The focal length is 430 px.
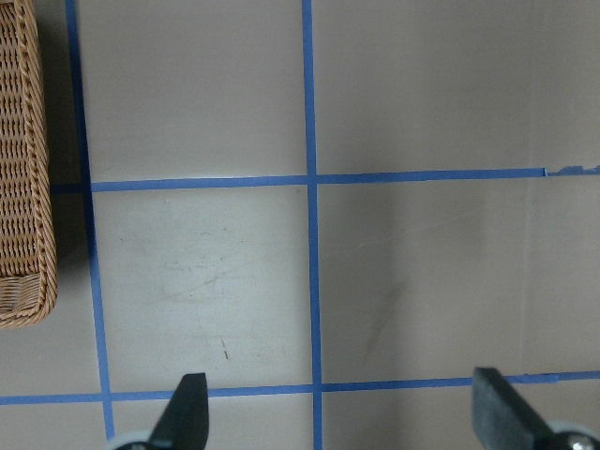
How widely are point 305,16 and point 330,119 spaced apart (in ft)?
0.35

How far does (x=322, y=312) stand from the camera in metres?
0.48

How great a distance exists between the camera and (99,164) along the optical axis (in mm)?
456

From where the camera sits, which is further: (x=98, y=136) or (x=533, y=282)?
(x=533, y=282)

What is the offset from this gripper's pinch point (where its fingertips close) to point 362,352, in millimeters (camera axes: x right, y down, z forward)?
(54, 86, 331)

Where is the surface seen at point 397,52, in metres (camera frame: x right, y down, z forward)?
(0.096, -0.177, 0.448)

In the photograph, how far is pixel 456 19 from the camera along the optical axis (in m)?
0.45

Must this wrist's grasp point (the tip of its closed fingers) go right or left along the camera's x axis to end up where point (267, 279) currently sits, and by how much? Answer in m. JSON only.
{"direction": "left", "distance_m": 0.052}

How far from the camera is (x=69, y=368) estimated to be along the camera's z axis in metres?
0.49

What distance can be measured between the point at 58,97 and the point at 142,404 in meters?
0.35

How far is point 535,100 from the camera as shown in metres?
0.46

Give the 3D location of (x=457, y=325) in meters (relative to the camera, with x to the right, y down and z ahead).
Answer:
(0.173, 0.115, 0.489)

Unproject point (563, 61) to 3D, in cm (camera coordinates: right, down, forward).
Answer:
(27.3, -17.1, 45.3)

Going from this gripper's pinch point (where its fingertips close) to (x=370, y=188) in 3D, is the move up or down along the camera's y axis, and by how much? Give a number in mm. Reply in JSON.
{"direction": "up", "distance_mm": 96}

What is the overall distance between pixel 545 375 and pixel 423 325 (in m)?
0.16

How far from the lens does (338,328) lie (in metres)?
0.49

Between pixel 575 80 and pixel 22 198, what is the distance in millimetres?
591

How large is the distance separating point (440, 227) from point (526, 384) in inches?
8.45

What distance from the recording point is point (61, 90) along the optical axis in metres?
0.45

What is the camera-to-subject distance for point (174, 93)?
449 millimetres

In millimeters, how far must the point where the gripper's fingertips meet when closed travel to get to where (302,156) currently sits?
328

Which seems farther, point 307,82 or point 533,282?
point 533,282

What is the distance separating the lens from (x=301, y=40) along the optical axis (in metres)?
0.45

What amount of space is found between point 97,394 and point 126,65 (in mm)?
363

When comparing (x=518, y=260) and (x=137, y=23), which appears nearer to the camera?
(x=137, y=23)
